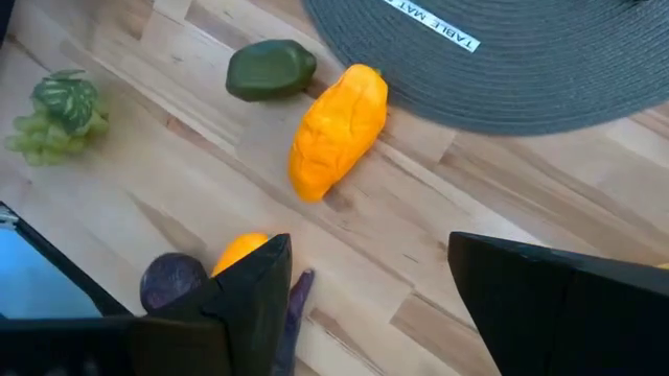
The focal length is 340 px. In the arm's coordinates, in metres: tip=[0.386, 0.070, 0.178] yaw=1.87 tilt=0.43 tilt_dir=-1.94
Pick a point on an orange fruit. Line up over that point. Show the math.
Orange fruit: pixel (337, 132)
Where the gripper would land: (428, 191)
Offset right in the image ≈ -0.062 m
Offset up in the image ≈ 0.046 m
Image right, in the arm's axes = (cos(yaw), sin(yaw)) = (cos(1.87), sin(1.87)) = (-0.295, 0.956)
Image up, in the arm's axes = (-sin(yaw), cos(yaw)) = (-0.956, -0.295)
Move = offset right * image right + offset up * image up = -0.062 * (-0.295, 0.956) + 0.046 * (-0.956, -0.295) = (-0.026, -0.073) m
New position = tip + move = (0.386, 0.070) + (-0.026, -0.073) = (0.360, -0.003) m
Length of the move = sqrt((-0.026)^2 + (-0.073)^2) = 0.077 m
Lined up already (within 0.02 m)? 0.077 >= 0.02, so no
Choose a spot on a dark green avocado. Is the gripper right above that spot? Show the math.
Dark green avocado: pixel (270, 69)
Where the gripper would land: (428, 191)
Offset right in the image ≈ -0.119 m
Offset up in the image ≈ 0.096 m
Image right, in the arm's axes = (cos(yaw), sin(yaw)) = (cos(1.87), sin(1.87)) = (-0.295, 0.956)
Image up, in the arm's axes = (-sin(yaw), cos(yaw)) = (-0.956, -0.295)
Move = offset right * image right + offset up * image up = -0.119 * (-0.295, 0.956) + 0.096 * (-0.956, -0.295) = (-0.057, -0.142) m
New position = tip + move = (0.386, 0.070) + (-0.057, -0.142) = (0.329, -0.072) m
Length of the move = sqrt((-0.057)^2 + (-0.142)^2) = 0.153 m
Lined up (within 0.02 m)? 0.153 >= 0.02, so no
